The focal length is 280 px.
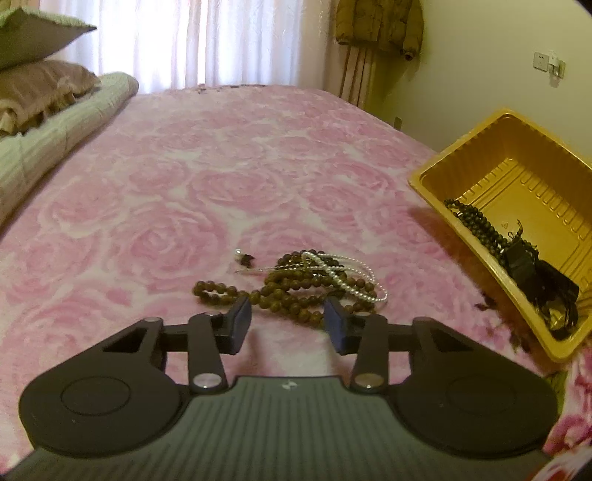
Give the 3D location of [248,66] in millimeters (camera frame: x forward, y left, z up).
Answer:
(1514, 261, 1068)

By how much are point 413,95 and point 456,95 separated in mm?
404

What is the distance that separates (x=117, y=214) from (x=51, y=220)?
0.099 m

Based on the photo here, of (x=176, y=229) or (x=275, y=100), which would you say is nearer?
(x=176, y=229)

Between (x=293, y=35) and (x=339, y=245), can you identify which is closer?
(x=339, y=245)

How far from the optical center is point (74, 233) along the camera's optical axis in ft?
0.761

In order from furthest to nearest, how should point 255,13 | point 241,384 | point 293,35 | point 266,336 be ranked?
point 293,35
point 255,13
point 266,336
point 241,384

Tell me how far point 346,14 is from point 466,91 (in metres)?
0.878

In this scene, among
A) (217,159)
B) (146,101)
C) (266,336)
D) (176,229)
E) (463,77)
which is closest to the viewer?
(266,336)

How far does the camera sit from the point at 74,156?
41.3cm

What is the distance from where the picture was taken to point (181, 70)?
140.3 centimetres

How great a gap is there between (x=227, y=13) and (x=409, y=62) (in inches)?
49.15

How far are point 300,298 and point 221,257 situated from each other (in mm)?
79

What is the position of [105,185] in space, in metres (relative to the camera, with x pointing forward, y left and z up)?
(0.321, 0.258, 0.068)

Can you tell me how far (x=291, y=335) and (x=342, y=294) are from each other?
0.054 metres

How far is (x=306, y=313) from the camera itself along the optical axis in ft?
0.592

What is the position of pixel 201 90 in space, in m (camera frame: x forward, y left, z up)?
(1.001, 0.367, 0.598)

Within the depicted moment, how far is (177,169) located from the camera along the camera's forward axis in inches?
14.84

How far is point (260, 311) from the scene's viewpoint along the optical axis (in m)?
0.190

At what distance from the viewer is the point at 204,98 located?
2.851 ft

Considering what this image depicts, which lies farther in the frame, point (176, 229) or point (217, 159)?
point (217, 159)

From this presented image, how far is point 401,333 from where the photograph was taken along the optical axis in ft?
0.287

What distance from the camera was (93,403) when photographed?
0.137 feet
